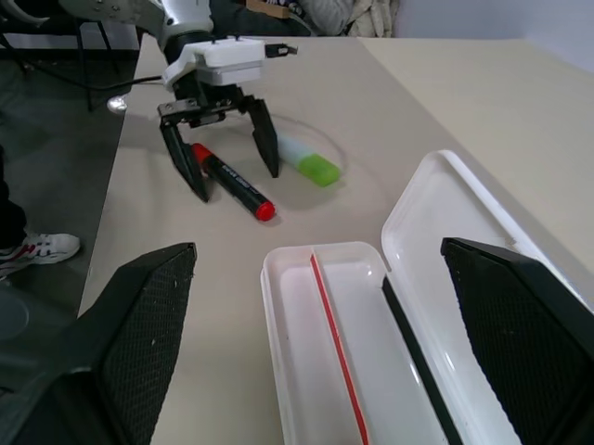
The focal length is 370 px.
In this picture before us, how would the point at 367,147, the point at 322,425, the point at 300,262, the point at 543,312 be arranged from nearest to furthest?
the point at 543,312
the point at 322,425
the point at 300,262
the point at 367,147

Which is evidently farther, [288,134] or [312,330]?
[288,134]

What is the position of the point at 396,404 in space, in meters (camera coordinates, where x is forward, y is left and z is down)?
(0.211, -0.061, 0.106)

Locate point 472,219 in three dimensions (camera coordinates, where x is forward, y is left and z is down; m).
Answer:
(0.195, -0.097, -0.001)

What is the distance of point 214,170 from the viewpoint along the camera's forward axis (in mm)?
332

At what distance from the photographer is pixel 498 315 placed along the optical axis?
0.247ft

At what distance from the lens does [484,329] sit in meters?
0.080

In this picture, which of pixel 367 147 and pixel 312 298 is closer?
pixel 312 298

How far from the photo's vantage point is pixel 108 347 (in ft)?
0.186

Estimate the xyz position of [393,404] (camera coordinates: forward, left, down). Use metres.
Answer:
(0.211, -0.058, 0.106)

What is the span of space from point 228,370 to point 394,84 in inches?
18.70

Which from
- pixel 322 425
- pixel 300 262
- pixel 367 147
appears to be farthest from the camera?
pixel 367 147

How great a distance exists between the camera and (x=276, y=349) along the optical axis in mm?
225

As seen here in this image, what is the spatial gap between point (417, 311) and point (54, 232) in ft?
3.691

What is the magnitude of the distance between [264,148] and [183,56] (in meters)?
0.108

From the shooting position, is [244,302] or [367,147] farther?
[367,147]

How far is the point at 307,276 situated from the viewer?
270 mm

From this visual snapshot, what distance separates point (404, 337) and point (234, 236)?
0.481ft

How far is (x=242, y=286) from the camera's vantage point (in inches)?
10.28

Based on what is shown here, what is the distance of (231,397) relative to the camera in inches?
8.04

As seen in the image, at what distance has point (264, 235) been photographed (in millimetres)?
298

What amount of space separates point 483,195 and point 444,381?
107 mm

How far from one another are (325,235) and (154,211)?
5.69 inches
